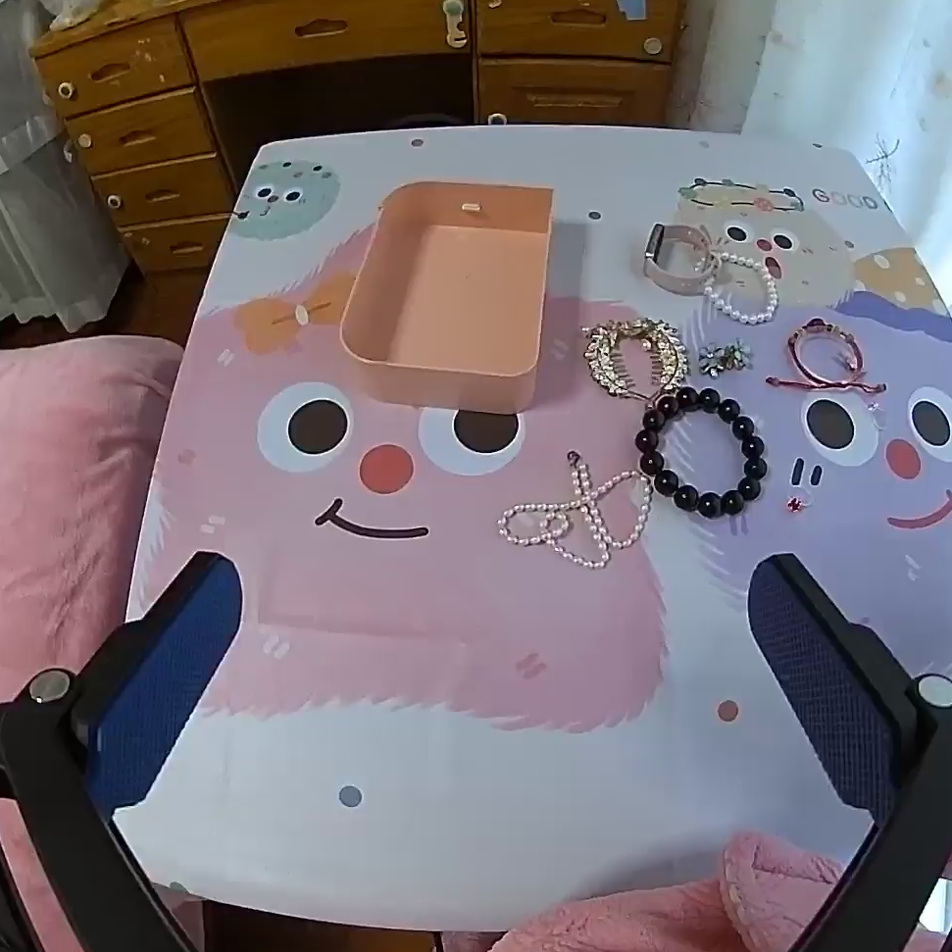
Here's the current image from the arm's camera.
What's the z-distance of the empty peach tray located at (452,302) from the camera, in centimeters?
It's 44 centimeters away.
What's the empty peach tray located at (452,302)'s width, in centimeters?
Around 14 centimeters, I'd say.
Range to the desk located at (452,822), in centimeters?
About 26 centimeters from the camera.
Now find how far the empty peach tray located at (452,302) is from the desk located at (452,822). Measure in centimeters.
Around 34 centimeters.
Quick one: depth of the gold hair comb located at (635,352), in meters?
It's 0.42 meters away.
